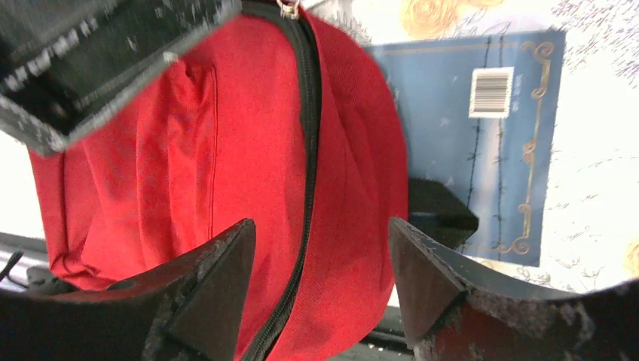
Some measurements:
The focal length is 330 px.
Report the depth value at point x=157, y=304.
Options: 6.2 in | 9.8 in | 4.0 in | 2.5 in

2.5 in

Report the depth value at point x=611, y=21.
Options: 5.0 in | 11.5 in | 7.6 in

7.6 in

Report the depth value at point x=373, y=297.
Options: 13.5 in | 7.9 in

7.9 in

Report the depth value at point x=168, y=56.
Options: 4.6 in | 8.0 in

4.6 in

